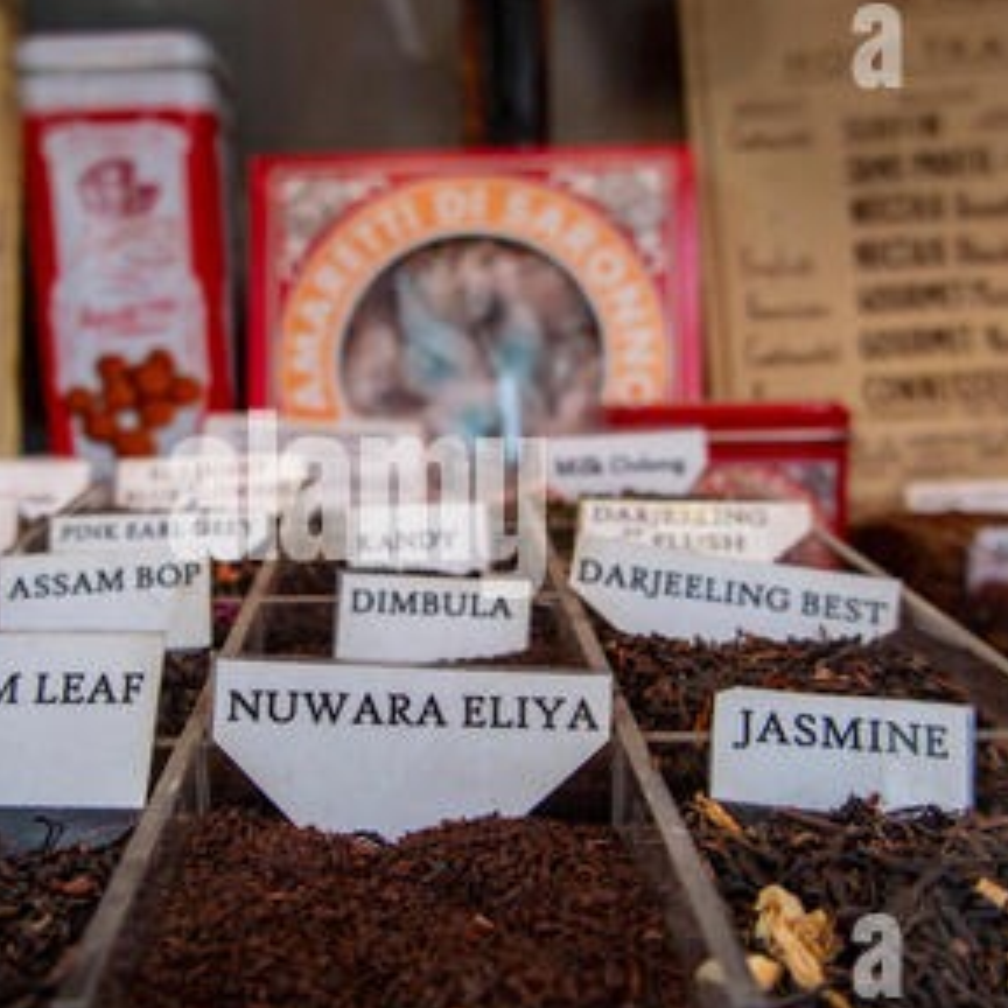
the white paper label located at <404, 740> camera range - 350mm
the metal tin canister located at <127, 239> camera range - 597mm
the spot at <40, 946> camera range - 311mm
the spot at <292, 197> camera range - 607mm
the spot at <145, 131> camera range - 591mm
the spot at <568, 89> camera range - 651mm
